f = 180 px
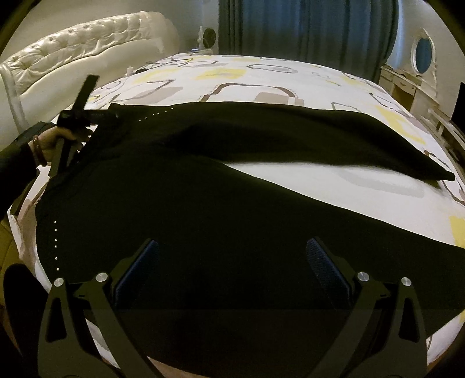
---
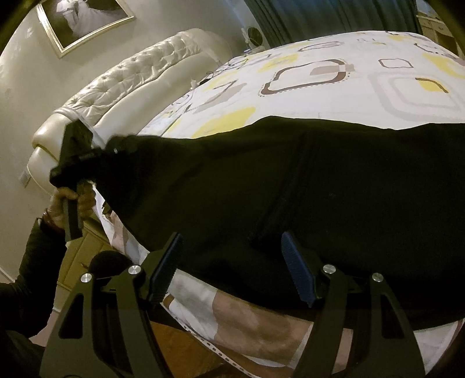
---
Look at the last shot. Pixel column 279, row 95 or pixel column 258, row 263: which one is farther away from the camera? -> Pixel column 279, row 95
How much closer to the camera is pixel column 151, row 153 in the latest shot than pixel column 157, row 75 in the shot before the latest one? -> 46.4cm
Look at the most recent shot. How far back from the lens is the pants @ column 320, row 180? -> 15.8cm
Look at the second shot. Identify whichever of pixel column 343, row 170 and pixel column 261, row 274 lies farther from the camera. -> Pixel column 343, row 170
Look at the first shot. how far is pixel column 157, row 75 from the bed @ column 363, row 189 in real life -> 97.7cm
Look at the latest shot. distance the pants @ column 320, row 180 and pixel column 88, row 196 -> 34.4cm
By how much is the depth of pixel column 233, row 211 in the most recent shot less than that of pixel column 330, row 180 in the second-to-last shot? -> 3.3cm
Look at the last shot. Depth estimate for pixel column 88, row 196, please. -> 23.2cm
